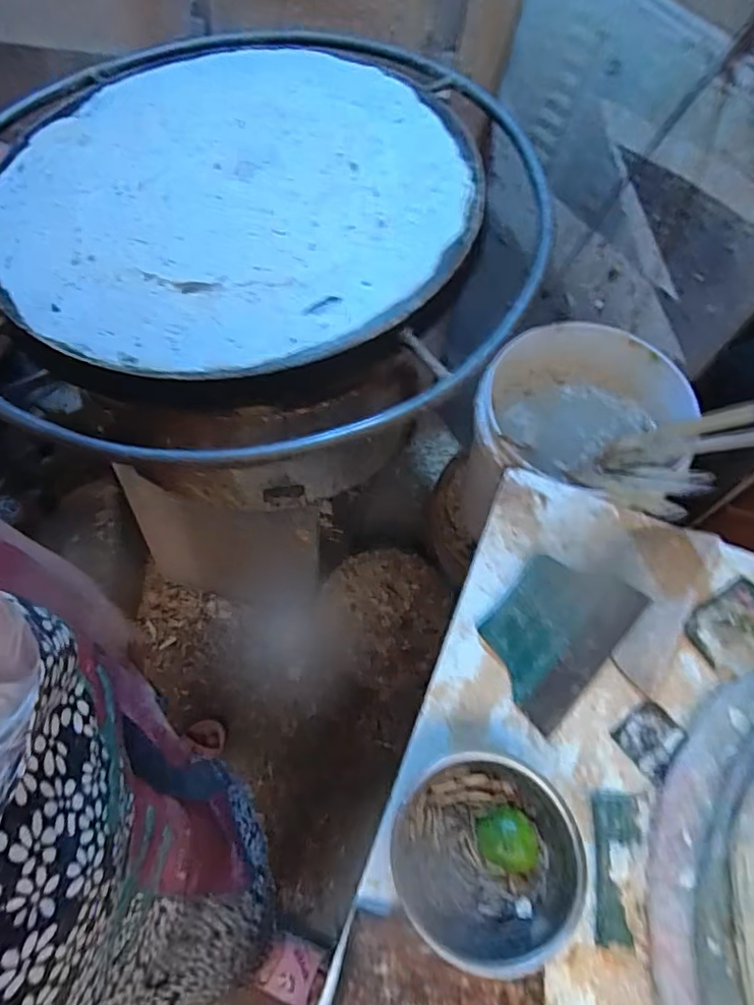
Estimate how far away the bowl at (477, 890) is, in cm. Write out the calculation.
Endpoints: (488, 752), (490, 979)
True size ≈ 20.9 cm
Size in pixels = √((490 − 488)² + (979 − 752)²) = 227 px
Focal length ≈ 590 px
Distance from the camera = focal length × true size ÷ size in pixels = 590 × 20.9 ÷ 227 = 54.3 cm
